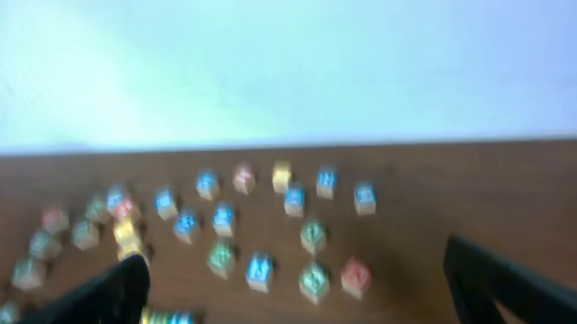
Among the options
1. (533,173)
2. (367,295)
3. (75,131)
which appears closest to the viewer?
(367,295)

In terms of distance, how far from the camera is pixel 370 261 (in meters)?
0.435

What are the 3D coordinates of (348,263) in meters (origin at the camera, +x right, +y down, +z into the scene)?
(0.094, 0.153, 0.436)

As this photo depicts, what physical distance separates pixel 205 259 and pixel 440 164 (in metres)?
0.464

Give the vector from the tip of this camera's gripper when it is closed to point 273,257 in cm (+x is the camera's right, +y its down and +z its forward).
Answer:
(-1.9, 11.7, 36.3)

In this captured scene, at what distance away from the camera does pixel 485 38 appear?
18.40 inches

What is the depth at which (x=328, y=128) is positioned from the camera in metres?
0.612

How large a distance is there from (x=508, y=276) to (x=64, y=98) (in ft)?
2.585

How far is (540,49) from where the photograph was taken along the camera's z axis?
0.472 metres

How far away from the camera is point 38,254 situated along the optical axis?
0.494m

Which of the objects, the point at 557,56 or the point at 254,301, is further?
the point at 557,56

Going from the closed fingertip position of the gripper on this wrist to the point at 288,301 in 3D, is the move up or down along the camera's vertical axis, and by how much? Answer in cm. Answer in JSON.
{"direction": "down", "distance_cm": 16.2}

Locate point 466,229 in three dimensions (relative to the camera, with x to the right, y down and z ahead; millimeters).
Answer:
(283, 108, 454)

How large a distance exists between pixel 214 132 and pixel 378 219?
0.388 meters

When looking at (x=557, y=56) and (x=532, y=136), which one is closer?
(x=557, y=56)

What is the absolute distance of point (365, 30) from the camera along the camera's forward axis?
475mm

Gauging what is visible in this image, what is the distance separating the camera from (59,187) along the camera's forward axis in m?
0.642

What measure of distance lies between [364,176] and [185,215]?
0.335 meters

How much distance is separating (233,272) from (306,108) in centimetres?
33.1

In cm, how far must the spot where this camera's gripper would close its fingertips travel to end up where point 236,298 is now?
36.8

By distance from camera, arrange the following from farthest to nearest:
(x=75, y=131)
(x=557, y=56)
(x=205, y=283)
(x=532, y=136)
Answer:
(x=75, y=131), (x=532, y=136), (x=557, y=56), (x=205, y=283)

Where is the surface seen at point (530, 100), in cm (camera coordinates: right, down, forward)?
(44.9, -11.1, 53.1)

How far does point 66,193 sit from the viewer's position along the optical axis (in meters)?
0.624

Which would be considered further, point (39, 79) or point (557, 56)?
point (39, 79)

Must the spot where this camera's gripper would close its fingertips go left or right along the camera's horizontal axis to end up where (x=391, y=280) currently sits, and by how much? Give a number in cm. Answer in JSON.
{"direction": "right", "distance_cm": 15.0}

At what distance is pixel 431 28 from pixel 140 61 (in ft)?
1.694

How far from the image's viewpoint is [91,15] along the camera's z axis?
501 mm
